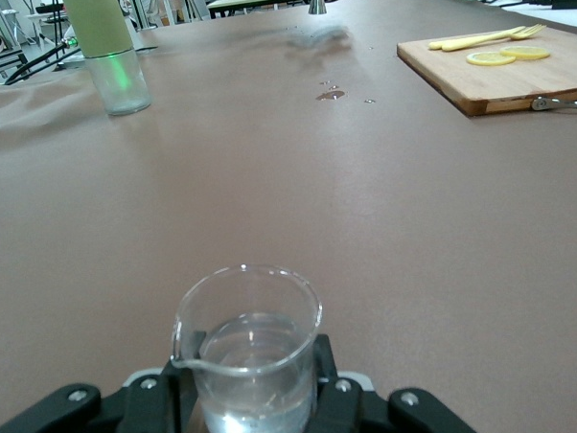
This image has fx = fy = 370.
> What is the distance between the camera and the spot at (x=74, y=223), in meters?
0.302 meters
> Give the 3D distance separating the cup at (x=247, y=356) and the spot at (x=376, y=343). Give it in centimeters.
6.2 centimeters
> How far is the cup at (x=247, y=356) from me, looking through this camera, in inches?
6.1 inches
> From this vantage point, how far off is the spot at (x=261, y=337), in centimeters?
16.1 centimeters
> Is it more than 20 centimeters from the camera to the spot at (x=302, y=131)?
yes
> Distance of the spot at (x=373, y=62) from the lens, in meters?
0.624 meters
